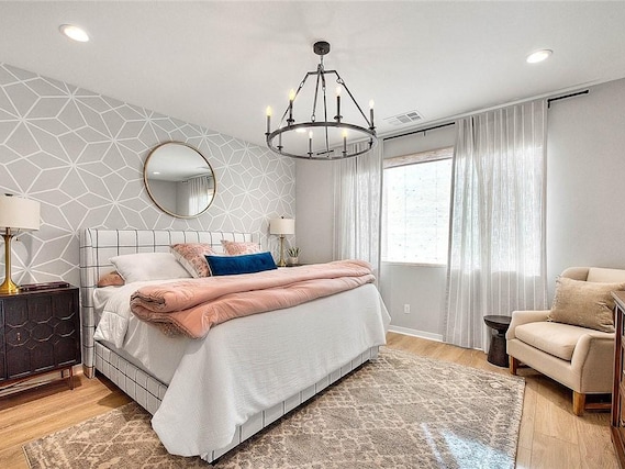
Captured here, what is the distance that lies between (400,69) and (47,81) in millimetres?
3049

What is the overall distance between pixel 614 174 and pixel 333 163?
120 inches

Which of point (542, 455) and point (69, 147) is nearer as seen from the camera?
point (542, 455)

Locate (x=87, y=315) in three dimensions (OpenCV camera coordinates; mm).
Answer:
(-2028, 732, 2662)

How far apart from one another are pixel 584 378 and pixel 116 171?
4.23m

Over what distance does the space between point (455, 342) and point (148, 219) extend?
371 centimetres

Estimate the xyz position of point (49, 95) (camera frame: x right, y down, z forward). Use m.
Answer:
(-2.31, -1.23, 2.59)

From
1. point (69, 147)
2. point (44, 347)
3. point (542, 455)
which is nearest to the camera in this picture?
point (542, 455)

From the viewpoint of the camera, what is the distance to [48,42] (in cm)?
211

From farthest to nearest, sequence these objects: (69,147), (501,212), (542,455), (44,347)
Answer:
1. (501,212)
2. (69,147)
3. (44,347)
4. (542,455)

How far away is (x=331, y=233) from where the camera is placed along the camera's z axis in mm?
4788

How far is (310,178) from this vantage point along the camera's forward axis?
198 inches

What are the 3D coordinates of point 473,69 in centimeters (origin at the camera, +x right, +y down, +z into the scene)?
(133, -137, 263)

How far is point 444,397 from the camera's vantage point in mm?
2377

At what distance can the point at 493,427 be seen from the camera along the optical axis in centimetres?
200

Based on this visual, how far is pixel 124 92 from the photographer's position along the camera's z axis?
2.89 meters

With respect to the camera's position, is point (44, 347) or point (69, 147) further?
point (69, 147)

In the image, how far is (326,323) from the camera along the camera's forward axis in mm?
2266

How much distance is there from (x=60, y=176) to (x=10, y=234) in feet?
2.24

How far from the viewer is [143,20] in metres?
1.92

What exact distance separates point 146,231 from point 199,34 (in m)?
2.02

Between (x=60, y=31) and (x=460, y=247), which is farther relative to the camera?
(x=460, y=247)

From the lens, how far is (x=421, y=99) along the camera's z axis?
3.18 metres
